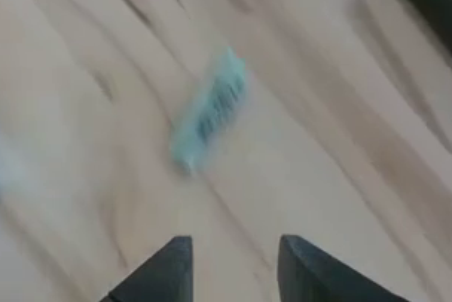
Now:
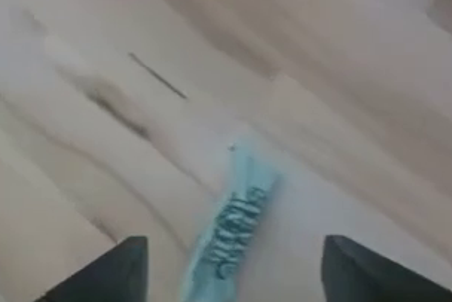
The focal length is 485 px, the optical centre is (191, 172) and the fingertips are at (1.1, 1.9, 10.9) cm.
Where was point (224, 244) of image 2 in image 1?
[213, 119]
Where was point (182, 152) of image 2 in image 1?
[175, 44]
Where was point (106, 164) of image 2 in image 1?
[110, 33]
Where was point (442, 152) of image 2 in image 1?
[343, 100]
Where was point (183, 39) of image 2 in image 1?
out of view
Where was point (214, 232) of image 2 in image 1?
[205, 106]
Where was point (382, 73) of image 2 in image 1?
[314, 38]
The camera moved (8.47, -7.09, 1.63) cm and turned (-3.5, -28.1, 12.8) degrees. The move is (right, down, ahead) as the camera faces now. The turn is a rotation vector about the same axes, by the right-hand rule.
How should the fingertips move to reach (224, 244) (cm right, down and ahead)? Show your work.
Same point in image 1: (213, 119)
Lens distortion: small
Without the rotation = (213, 119) rotated by (3.5, 28.1, -12.8) degrees = (459, 44)
Shift in x = 459 - 224 = 235 px
Pixels from centre = 459 - 191 = 268 px
Depth = (focal length * move right - pixels from centre * move ahead) / shift = (485 * 8.47 - 268 * 1.63) / 235 = (4107.95 - 436.84) / 235 = 3671.11 / 235 = 15.6 cm
Right of the camera = (x - centre x) * depth / focal length = (224 - 191) * 15.6 / 485 = 1.1 cm
Down from the camera = (y - centre y) * depth / focal length = (244 - 172) * 15.6 / 485 = 2.3 cm
Offset = (right, down, depth) - fingertips = (1.1, 2.3, 15.6) - (1.1, 1.9, 10.9) = (0.0, 0.4, 4.7) cm
Is that point where the fingertips would close? no
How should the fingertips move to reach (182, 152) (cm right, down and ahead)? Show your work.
Same point in image 1: (175, 44)
Lens distortion: small
Without the rotation = (175, 44) rotated by (3.5, 28.1, -12.8) degrees = (392, -24)
Shift in x = 392 - 182 = 210 px
Pixels from centre = 392 - 191 = 201 px
Depth = (focal length * move right - pixels from centre * move ahead) / shift = (485 * 8.47 - 201 * 1.63) / 210 = (4107.95 - 327.63) / 210 = 3780.32 / 210 = 18.0 cm
Right of the camera = (x - centre x) * depth / focal length = (182 - 191) * 18.0 / 485 = -0.3 cm
Down from the camera = (y - centre y) * depth / focal length = (152 - 172) * 18.0 / 485 = -0.7 cm
Offset = (right, down, depth) - fingertips = (-0.3, -0.7, 18.0) - (1.1, 1.9, 10.9) = (-1.4, -2.6, 7.1) cm
Is that point where the fingertips would close? no
